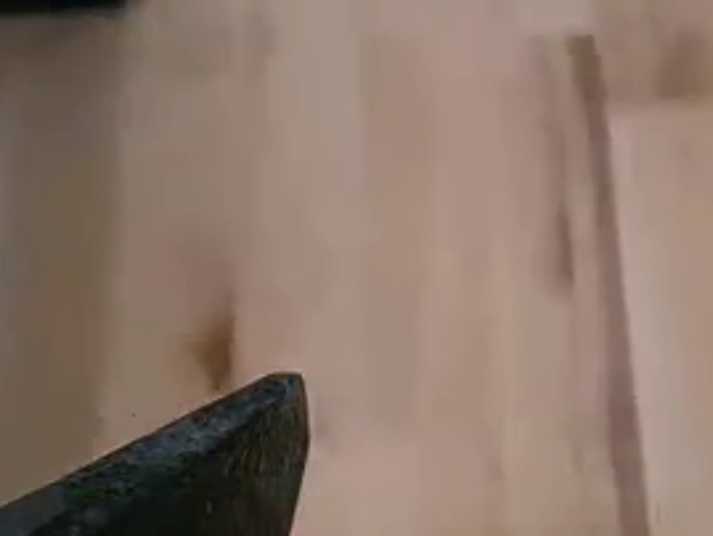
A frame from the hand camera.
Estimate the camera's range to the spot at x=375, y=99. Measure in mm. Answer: 321 mm.
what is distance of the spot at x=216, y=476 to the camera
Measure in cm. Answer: 8.4 cm.
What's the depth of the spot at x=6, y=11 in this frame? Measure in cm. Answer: 37.2 cm.
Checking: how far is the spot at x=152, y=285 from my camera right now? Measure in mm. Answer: 317 mm.
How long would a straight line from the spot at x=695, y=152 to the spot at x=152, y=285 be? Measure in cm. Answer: 19.5 cm.
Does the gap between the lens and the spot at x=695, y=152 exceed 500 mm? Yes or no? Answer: No.
